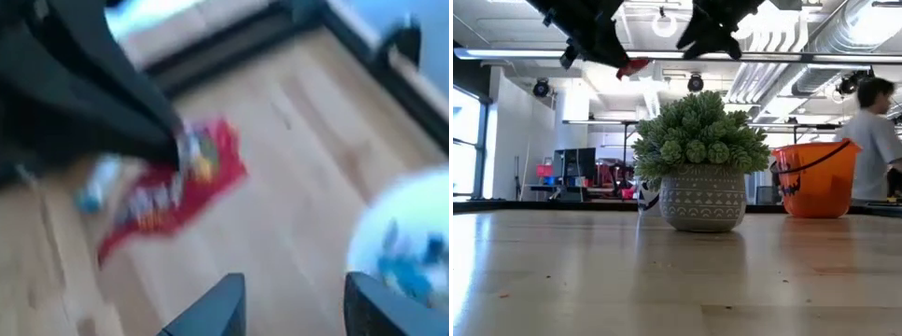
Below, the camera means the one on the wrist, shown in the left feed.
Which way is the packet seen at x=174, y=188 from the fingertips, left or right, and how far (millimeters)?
Left by 43 millimeters
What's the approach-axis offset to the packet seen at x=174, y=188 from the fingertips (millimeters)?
66 millimeters
